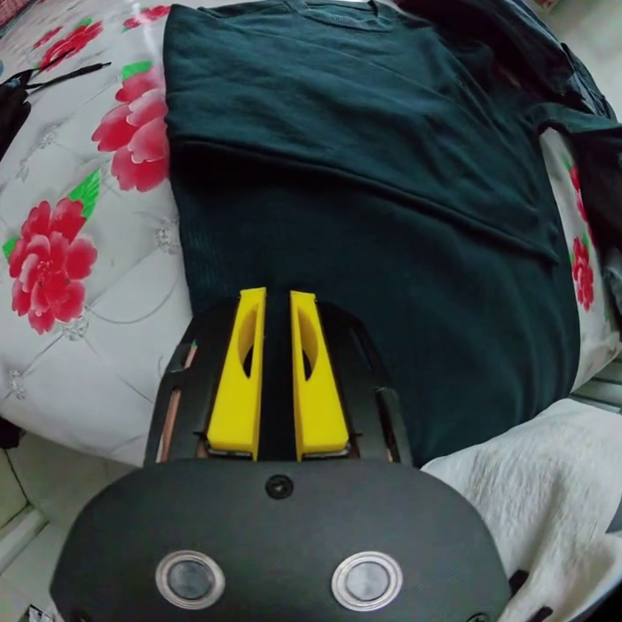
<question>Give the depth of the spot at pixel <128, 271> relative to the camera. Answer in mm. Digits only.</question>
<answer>169</answer>
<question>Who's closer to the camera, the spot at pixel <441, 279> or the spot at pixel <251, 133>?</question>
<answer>spot at pixel <251, 133></answer>
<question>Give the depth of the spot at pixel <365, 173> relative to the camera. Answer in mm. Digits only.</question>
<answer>189</answer>
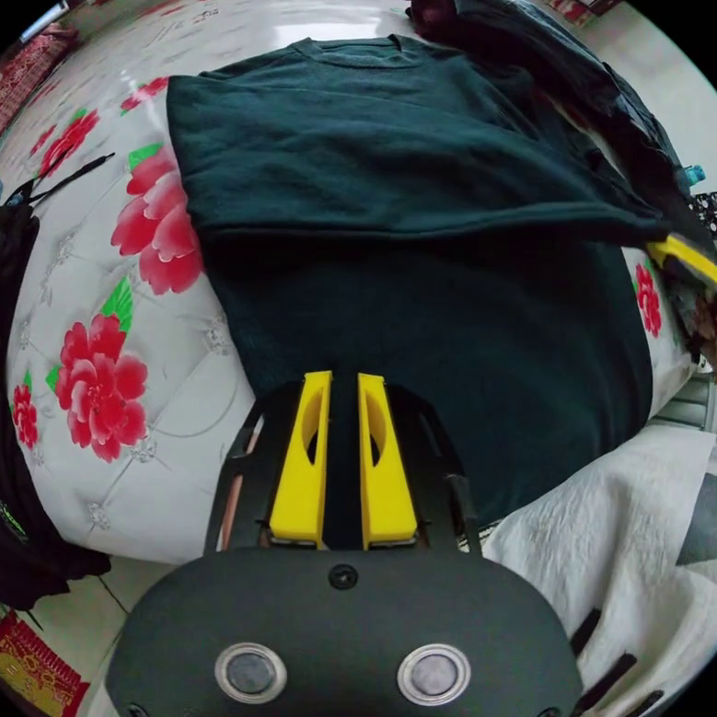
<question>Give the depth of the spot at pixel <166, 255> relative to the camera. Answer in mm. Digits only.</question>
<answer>175</answer>
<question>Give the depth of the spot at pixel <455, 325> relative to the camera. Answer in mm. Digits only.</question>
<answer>197</answer>
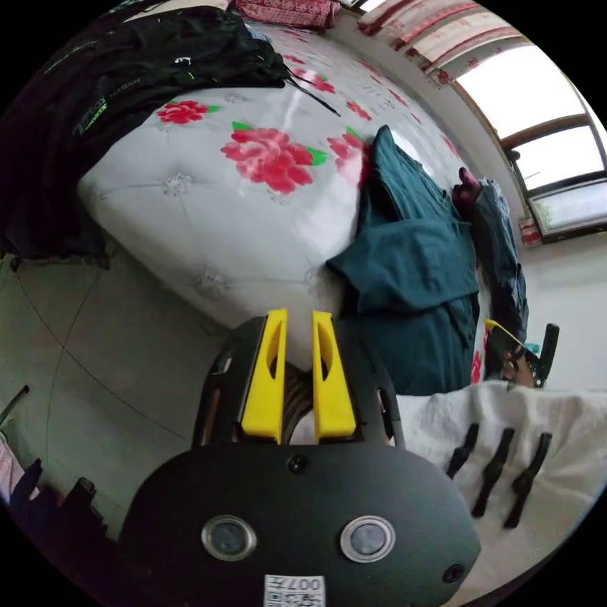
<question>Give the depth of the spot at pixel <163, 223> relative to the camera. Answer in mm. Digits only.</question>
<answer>166</answer>
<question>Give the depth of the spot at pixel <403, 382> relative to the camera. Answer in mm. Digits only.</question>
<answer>277</answer>
